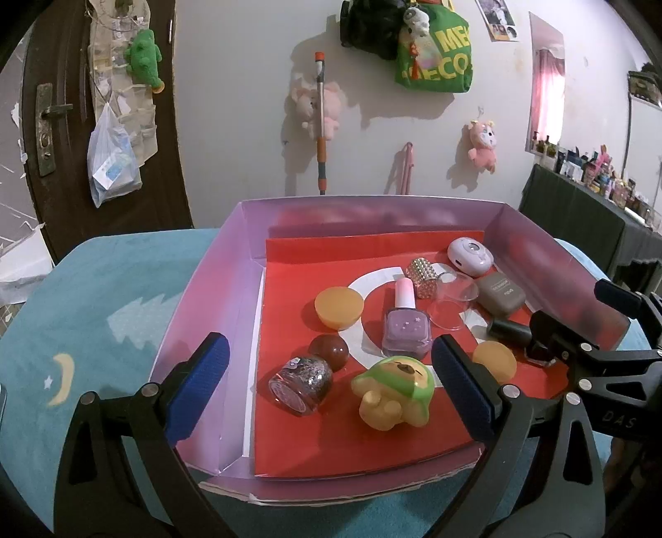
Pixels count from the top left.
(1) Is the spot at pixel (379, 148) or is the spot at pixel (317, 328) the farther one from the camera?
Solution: The spot at pixel (379, 148).
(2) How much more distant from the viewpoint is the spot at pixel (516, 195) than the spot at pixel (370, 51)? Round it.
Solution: 38cm.
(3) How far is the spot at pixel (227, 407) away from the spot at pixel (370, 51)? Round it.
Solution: 112cm.
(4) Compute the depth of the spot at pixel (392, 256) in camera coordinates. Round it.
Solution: 27cm.
